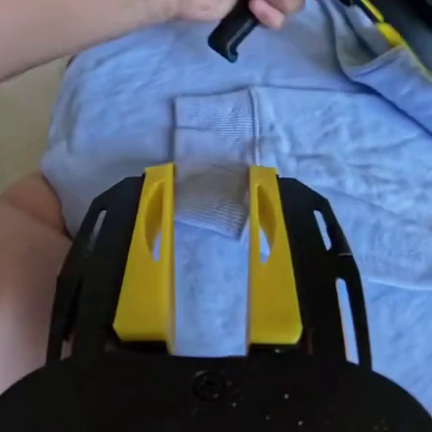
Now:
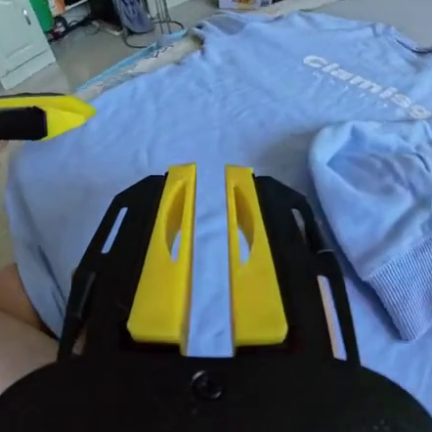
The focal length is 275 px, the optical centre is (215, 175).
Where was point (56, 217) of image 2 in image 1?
[62, 112]
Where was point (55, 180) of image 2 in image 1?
[72, 73]
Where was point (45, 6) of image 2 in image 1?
out of view
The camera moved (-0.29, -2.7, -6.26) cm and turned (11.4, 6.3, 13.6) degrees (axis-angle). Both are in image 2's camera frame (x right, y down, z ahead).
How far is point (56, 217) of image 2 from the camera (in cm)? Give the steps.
Match in image 1: (62, 112)
Lens distortion: too large to triangulate
Depth ≈ 35.0 cm
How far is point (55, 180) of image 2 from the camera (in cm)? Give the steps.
Match in image 1: (72, 73)
Lens distortion: too large to triangulate
Depth ≈ 38.8 cm
